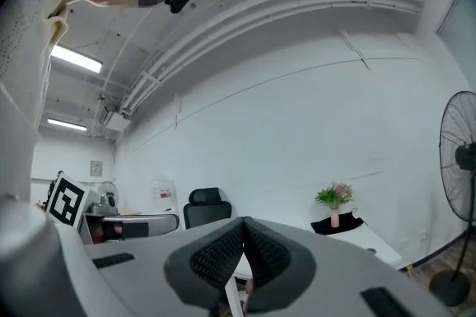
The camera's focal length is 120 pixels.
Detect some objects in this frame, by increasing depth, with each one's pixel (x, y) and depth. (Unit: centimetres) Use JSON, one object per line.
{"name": "black cloth", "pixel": [347, 221], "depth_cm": 66.3}
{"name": "pink vase", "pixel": [334, 213], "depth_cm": 69.7}
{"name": "green potted plant", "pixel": [336, 195], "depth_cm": 69.9}
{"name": "black office chair", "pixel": [206, 206], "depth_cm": 113.7}

